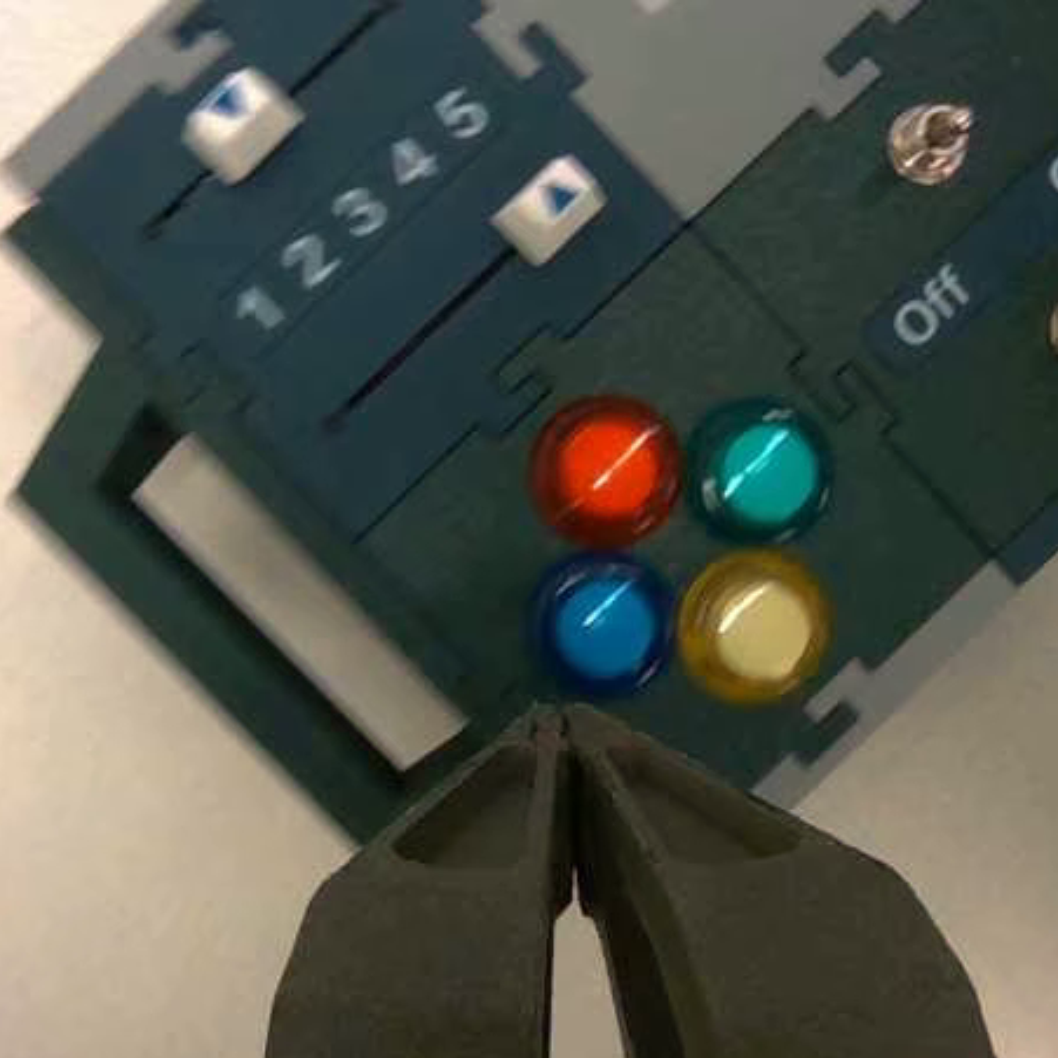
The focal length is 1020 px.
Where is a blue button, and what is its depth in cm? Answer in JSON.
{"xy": [604, 625], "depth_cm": 21.2}
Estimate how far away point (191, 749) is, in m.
0.307
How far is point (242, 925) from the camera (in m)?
0.310
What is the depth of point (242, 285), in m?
0.215
